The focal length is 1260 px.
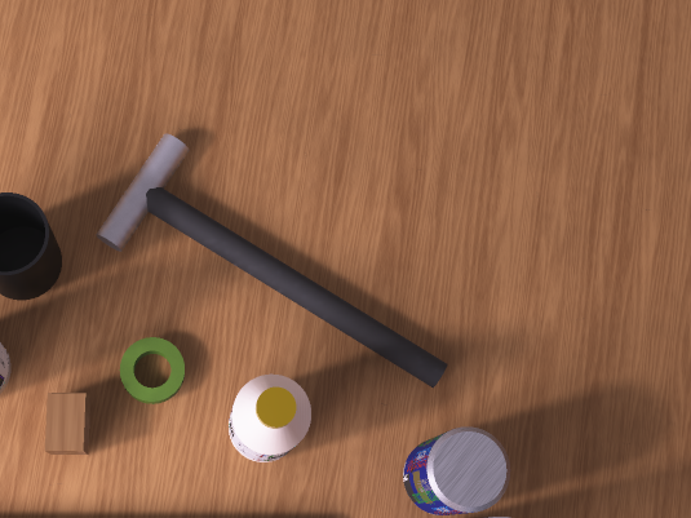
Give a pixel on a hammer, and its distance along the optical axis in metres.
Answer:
[253, 260], 1.102 metres

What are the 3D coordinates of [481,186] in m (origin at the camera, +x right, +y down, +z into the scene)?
(0.125, -0.067, 1.168)

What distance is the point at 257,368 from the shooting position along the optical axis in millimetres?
1107

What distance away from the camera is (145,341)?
1.081m

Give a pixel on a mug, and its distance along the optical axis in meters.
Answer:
(5, 246), 1.100 meters

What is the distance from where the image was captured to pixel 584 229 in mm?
1171

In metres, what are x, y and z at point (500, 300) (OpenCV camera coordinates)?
(0.139, 0.037, 1.147)

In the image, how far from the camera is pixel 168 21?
116.7 centimetres

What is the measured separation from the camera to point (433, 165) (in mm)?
1167

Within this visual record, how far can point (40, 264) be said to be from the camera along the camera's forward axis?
101.3 centimetres

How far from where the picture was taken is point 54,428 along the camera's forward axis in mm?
1029

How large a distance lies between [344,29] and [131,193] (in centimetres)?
25.9

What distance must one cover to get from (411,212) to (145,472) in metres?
0.332

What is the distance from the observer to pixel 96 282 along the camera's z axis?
1.107m
